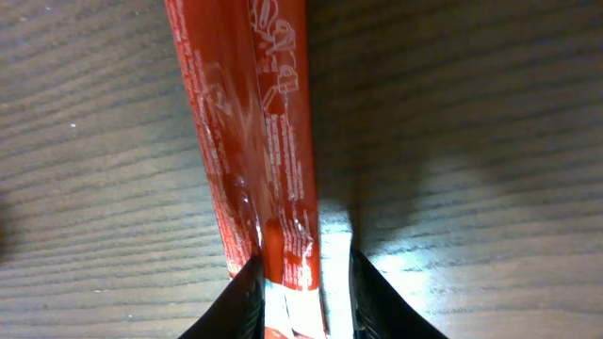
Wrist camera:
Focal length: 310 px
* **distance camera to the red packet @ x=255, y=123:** 0.08 m
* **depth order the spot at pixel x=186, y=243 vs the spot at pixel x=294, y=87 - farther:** the spot at pixel x=186, y=243
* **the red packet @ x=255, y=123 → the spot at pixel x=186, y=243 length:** 0.05 m
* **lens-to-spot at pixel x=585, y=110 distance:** 0.07 m
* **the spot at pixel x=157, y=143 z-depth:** 0.09 m
